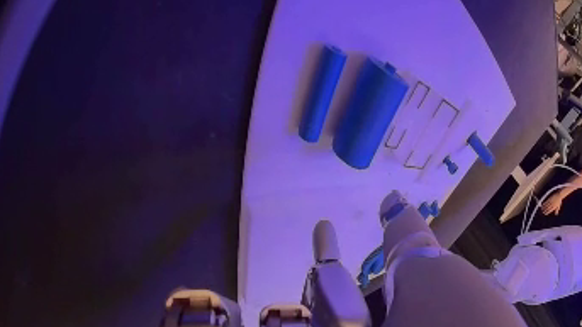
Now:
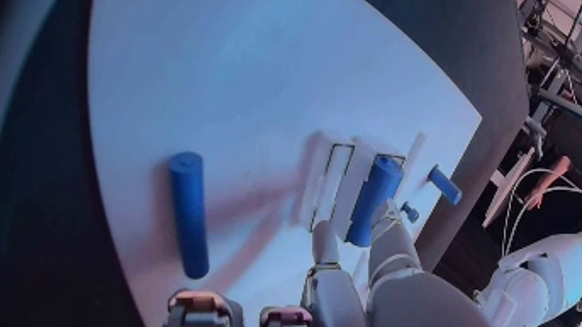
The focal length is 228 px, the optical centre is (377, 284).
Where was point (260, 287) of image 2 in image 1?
[332, 183]
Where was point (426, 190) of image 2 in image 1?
[465, 151]
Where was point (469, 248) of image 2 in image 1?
[483, 239]
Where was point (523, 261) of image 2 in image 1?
[539, 240]
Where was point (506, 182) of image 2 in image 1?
[528, 181]
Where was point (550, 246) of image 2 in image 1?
[565, 232]
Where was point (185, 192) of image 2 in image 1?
[330, 67]
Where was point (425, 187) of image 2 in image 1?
[464, 148]
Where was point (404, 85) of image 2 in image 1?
[465, 57]
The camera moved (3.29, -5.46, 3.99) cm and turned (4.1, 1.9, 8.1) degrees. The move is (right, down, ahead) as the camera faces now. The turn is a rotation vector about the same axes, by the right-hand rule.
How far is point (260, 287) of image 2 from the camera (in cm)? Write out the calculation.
Match in image 1: (332, 183)
Lens distortion: too large to triangulate
Depth by eye ~ 16.2 cm
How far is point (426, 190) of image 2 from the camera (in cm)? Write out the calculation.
Match in image 1: (465, 151)
Lens distortion: too large to triangulate
Depth by eye ~ 28.0 cm
